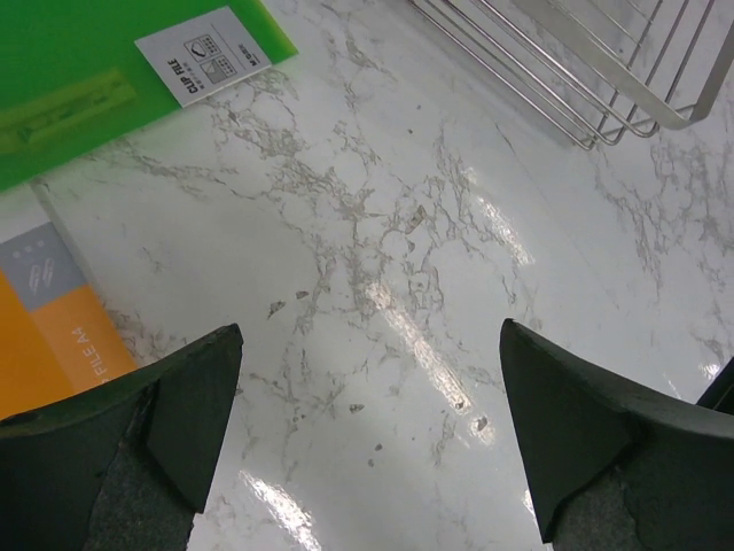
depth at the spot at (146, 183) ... 30 centimetres.
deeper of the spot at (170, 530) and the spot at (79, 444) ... The spot at (170, 530).
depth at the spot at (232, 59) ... 30 centimetres.
